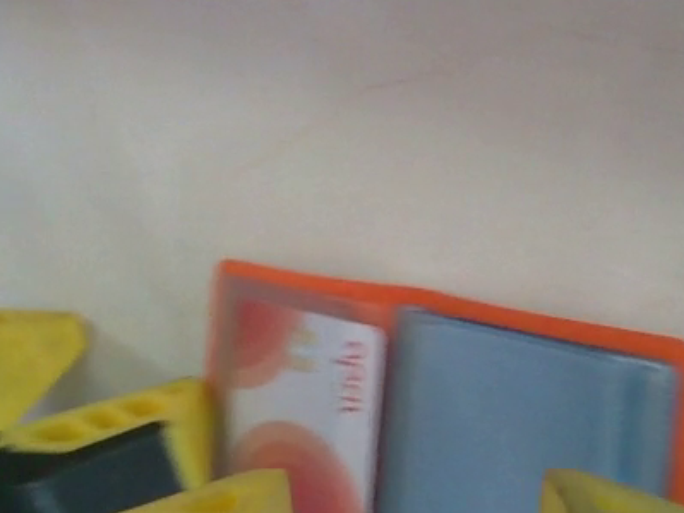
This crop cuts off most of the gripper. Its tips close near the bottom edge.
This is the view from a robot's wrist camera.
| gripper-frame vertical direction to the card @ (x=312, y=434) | down |
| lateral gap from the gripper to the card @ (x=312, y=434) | left by 0.028 m |
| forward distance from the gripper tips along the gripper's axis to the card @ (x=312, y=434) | 0.072 m |
